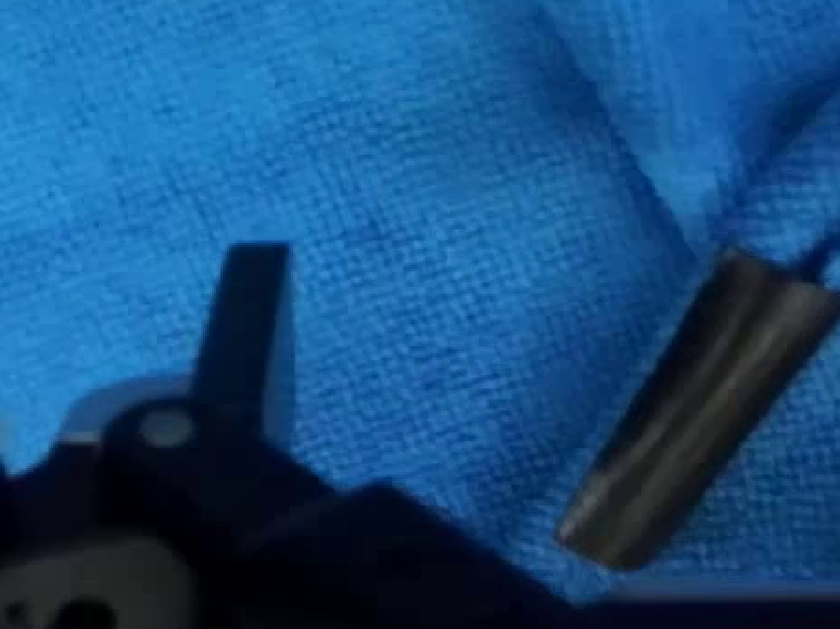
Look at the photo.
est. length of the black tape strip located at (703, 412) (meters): 0.051
